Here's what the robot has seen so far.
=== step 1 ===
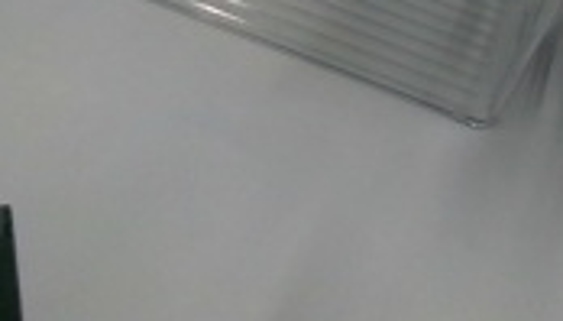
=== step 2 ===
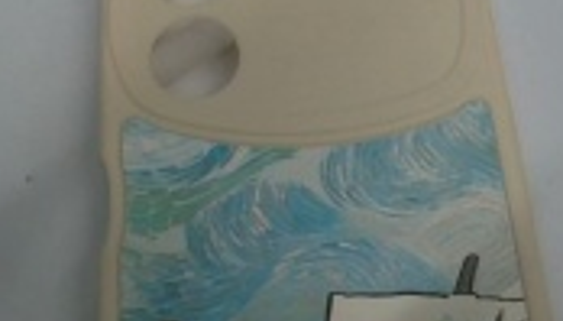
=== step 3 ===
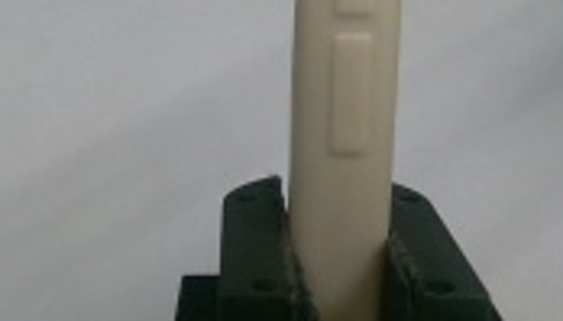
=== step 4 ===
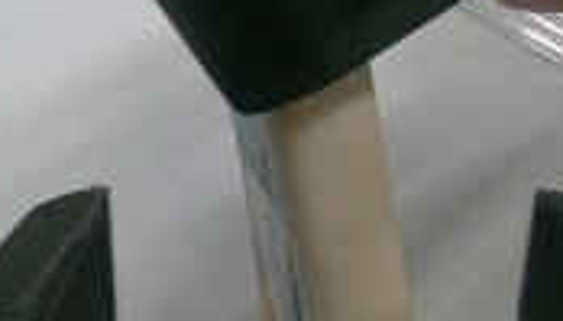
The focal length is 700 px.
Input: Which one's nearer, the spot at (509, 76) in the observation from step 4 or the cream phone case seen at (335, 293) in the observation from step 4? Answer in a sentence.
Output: The cream phone case seen at (335, 293) in the observation from step 4 is closer to the camera.
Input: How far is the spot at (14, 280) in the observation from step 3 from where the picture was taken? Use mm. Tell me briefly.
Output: 219 millimetres, roughly.
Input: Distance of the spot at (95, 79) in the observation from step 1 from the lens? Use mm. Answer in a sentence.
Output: The depth is 269 millimetres.
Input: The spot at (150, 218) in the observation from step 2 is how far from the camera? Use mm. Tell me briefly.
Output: About 135 millimetres.
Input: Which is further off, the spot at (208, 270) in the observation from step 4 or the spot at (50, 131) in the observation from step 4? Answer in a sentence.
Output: It's the spot at (50, 131) in the observation from step 4.
